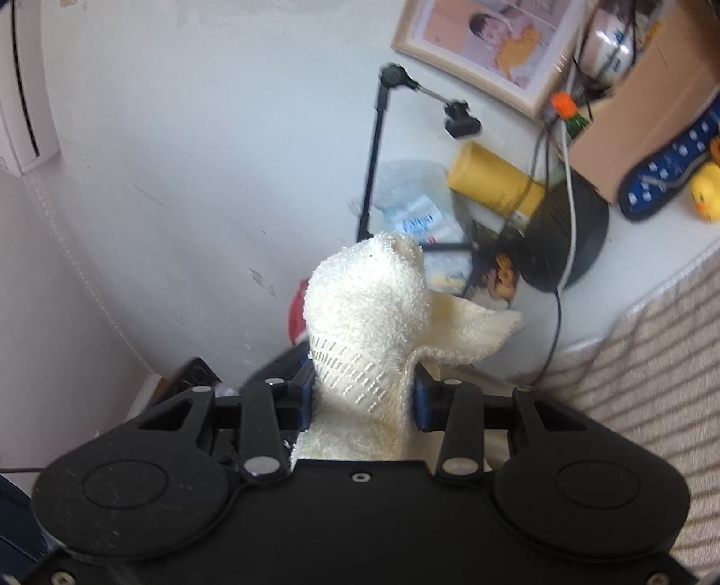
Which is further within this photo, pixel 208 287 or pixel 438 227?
pixel 208 287

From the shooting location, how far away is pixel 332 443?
0.102 meters

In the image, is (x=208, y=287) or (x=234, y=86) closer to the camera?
(x=234, y=86)

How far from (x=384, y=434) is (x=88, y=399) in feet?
10.686

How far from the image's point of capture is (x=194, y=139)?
63.5 centimetres

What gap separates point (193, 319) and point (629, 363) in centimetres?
159.4

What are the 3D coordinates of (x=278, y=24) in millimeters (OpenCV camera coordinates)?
(-134, -428, 404)

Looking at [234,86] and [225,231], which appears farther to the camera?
[225,231]

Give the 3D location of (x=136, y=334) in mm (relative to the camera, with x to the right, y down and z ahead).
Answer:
(-1661, 333, 2056)

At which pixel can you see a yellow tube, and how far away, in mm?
(495, 185), 442 mm

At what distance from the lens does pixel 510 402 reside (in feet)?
0.275

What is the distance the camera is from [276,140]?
0.594 meters

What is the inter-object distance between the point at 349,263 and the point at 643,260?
0.295 m

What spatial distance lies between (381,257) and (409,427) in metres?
0.067

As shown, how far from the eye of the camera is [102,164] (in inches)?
30.30

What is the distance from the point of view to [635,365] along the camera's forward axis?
205mm

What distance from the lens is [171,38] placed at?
1.433 feet

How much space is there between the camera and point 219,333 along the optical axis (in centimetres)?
146.2

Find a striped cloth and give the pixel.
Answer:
(653, 369)
